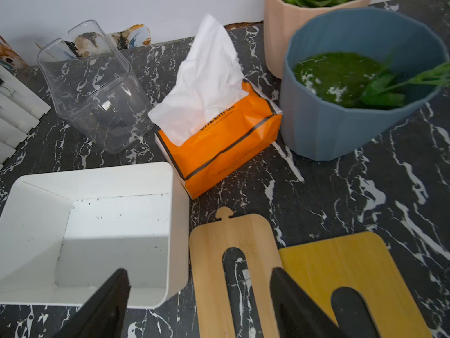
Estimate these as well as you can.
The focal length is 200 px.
Under 0.4 metres from my fingertips to the orange pack at (241,131)?

yes

In this image, how far are the gripper's fingertips from the white tissue at (207,90)? [meters]

approximately 0.194 metres

